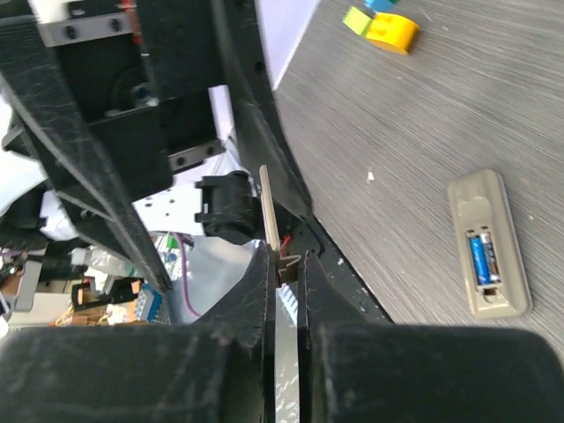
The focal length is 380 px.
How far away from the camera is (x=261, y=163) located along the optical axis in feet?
0.675

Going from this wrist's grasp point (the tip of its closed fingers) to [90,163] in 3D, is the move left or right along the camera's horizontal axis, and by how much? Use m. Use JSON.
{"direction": "left", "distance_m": 0.082}

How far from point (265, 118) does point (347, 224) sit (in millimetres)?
327

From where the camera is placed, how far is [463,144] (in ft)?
1.251

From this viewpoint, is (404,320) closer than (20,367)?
No

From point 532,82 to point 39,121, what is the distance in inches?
15.01

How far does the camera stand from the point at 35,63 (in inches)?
6.04

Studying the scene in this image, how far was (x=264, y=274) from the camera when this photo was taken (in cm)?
11.0

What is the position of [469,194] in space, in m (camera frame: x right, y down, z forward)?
(0.174, -0.016, 0.345)

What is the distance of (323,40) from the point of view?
0.612m

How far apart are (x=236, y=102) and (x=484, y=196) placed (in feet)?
0.814

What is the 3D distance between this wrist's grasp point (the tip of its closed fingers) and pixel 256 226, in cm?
40.1

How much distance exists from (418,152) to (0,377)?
440 mm

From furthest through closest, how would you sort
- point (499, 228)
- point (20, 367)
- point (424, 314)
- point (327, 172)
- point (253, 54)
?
point (327, 172), point (424, 314), point (499, 228), point (253, 54), point (20, 367)

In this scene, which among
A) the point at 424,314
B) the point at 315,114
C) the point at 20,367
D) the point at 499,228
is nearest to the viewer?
the point at 20,367

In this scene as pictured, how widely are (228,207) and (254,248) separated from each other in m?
0.172

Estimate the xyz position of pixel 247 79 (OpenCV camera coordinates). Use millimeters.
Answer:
(-17, -66, 192)

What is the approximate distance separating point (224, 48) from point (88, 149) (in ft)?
0.282

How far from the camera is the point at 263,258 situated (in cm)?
12.5

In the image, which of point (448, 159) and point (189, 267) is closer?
point (448, 159)

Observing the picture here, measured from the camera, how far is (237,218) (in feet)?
1.628

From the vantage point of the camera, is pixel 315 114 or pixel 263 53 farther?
pixel 315 114

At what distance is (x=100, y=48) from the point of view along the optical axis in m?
0.188

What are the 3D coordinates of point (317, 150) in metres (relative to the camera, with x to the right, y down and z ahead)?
(0.055, -0.093, 0.576)

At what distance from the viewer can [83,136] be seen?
161 millimetres

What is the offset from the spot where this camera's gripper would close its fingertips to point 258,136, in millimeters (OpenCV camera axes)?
(-15, -56, 47)

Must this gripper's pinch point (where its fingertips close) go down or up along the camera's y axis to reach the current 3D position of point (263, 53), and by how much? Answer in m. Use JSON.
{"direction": "up", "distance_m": 0.099}
